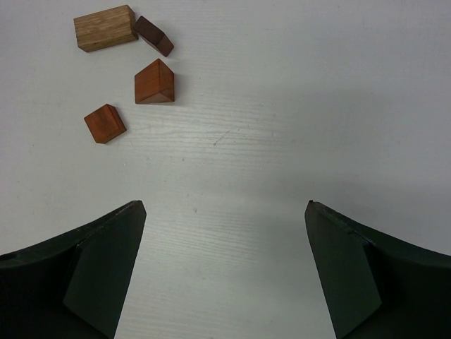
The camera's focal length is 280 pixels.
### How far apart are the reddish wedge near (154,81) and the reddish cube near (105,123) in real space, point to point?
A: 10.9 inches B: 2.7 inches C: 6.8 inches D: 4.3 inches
B

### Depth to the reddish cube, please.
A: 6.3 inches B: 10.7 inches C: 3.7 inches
B

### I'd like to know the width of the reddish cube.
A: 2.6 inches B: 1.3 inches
B

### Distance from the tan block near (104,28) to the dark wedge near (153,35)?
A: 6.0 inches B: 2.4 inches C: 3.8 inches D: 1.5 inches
B

